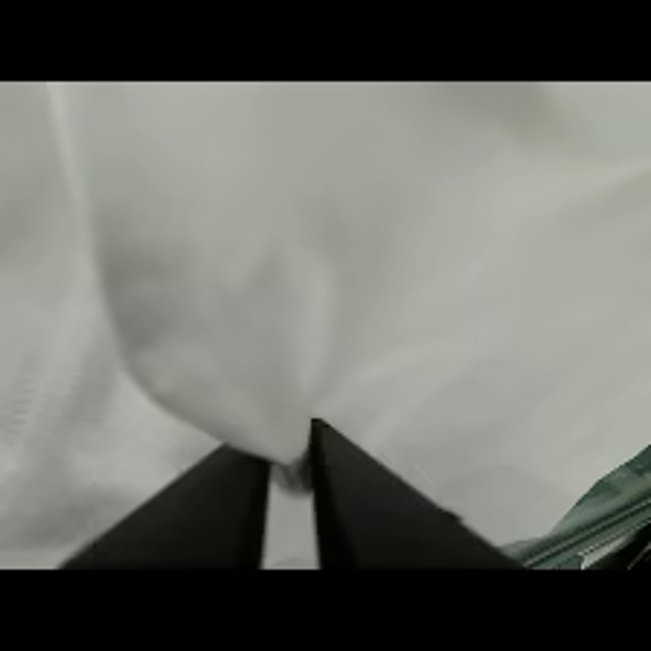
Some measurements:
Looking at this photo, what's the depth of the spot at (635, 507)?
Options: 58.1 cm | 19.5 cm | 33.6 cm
58.1 cm
